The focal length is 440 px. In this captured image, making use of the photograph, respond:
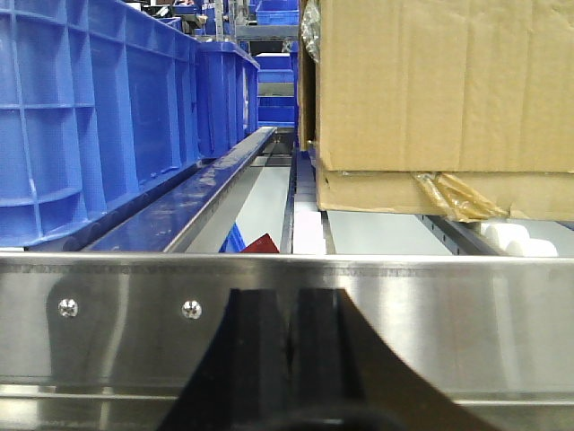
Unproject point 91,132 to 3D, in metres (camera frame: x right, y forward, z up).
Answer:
(-0.135, 0.315, 0.048)

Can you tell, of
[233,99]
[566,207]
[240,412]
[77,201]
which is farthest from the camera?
[233,99]

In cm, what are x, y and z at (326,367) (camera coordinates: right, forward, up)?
(0.8, 8.4, -3.1)

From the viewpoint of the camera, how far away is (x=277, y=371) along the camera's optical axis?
80 mm

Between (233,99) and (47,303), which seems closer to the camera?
(47,303)

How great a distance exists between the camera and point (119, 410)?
0.23 meters

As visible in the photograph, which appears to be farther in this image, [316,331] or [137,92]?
[137,92]

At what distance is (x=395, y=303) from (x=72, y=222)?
21.2cm

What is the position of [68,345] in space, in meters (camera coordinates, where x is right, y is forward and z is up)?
(-0.104, 0.218, -0.070)

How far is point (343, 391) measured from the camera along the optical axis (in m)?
0.08

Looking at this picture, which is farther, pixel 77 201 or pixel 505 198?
pixel 505 198

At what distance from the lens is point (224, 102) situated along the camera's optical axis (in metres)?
0.70

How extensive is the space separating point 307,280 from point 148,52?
0.31 meters

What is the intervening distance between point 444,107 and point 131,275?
0.809 feet

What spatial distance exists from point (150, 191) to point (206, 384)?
1.178 feet

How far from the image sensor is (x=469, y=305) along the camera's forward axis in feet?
0.71

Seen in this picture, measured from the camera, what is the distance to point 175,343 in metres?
0.22

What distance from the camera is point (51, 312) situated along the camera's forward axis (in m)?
0.22

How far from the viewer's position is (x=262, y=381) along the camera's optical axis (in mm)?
77

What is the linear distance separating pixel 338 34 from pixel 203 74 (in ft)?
1.20

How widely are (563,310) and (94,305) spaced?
22.6 cm

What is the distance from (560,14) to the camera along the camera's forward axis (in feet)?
1.03

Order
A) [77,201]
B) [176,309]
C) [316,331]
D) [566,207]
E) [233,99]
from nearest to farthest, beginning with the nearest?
[316,331] → [176,309] → [77,201] → [566,207] → [233,99]
